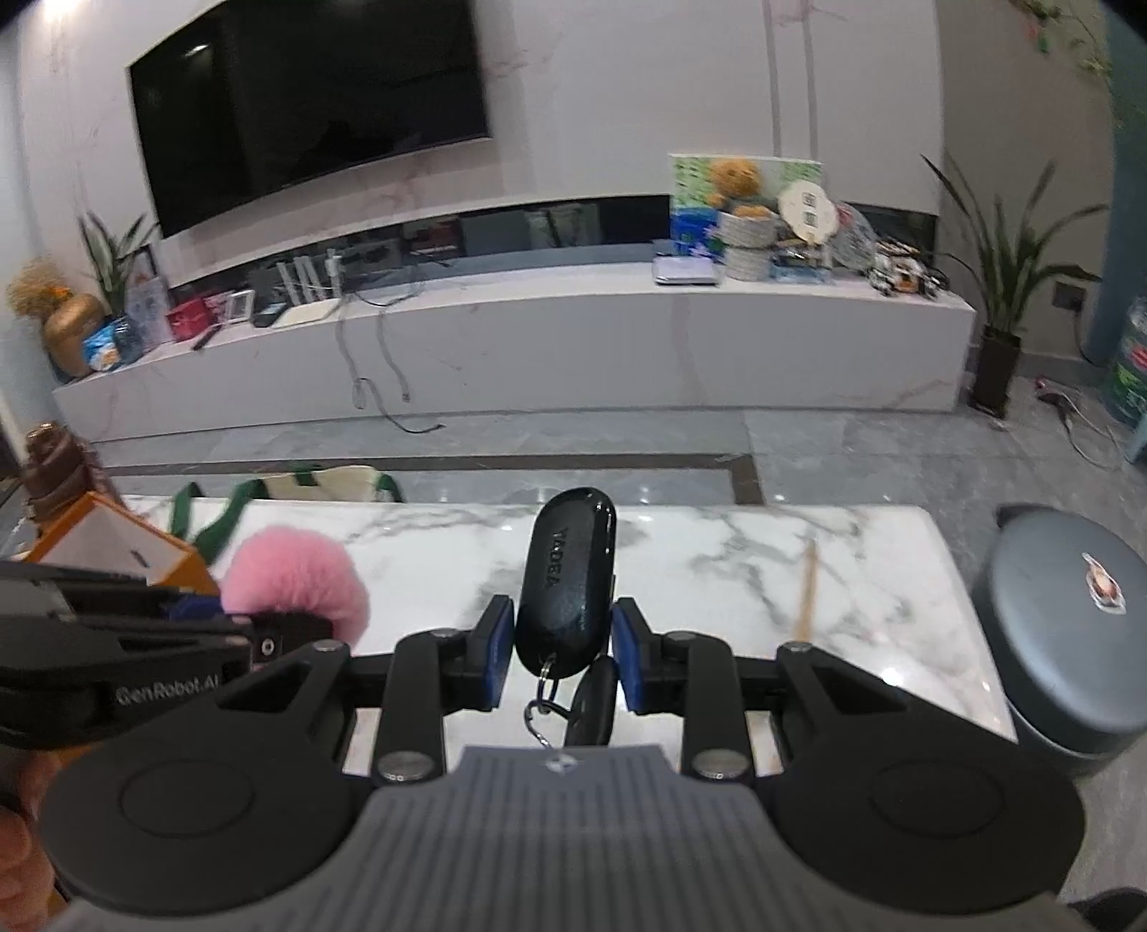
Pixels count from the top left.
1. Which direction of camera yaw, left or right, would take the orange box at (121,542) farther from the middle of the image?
right
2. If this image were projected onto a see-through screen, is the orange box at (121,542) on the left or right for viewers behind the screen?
right
